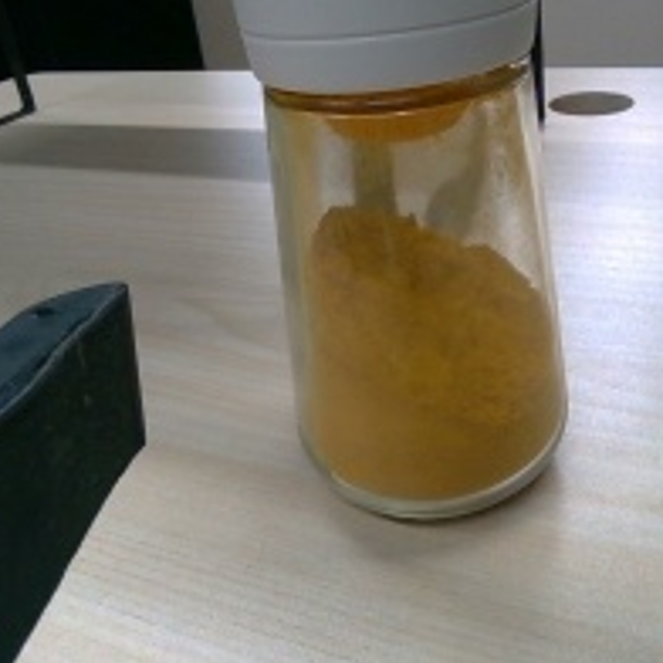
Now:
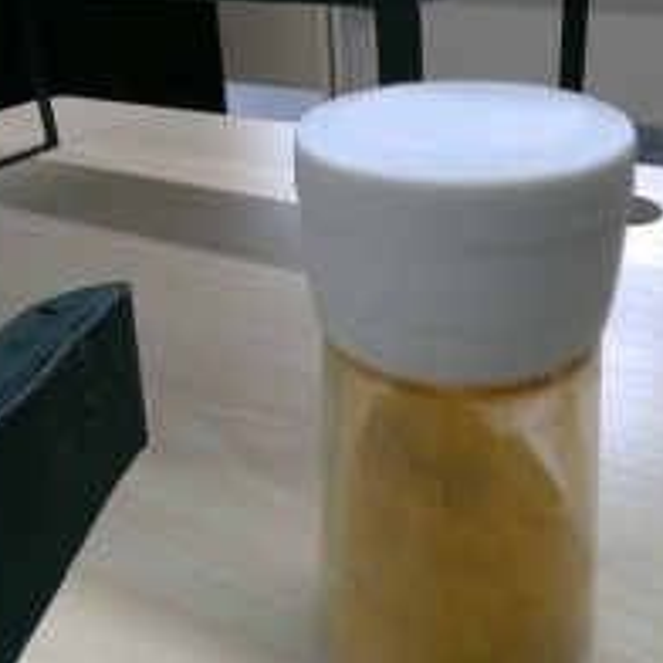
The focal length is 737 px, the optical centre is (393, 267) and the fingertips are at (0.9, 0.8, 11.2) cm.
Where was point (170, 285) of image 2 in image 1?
[152, 206]
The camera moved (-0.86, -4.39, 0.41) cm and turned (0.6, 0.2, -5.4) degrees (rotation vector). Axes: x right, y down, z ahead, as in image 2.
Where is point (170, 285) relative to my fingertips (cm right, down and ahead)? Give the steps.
In image 1: (152, 206)
Lens distortion: small
Corrected for the turn = (152, 206) rotated by (-0.6, -0.2, 5.4) degrees = (156, 191)
Disparity in y = 191 - 285 = -94 px
Pixels from centre = 191 - 267 = -76 px
Depth = (focal length · move down - pixels from centre · move ahead) / disparity = (737 · (-4.39) - (-76) · 0.41) / (-94) = (-3235.43 - (-31.16)) / (-94) = -3204.27 / (-94) = 34.1 cm
Right of the camera = (x - centre x) · depth / focal length = (170 - 393) · 34.1 / 737 = -10.3 cm
Down from the camera = (y - centre y) · depth / focal length = (285 - 267) · 34.1 / 737 = 0.8 cm
Offset = (right, down, depth) - fingertips = (-10.3, 0.8, 34.1) - (0.9, 0.8, 11.2) = (-11.2, 0.0, 22.9) cm
Would the fingertips close on that exact spot? no
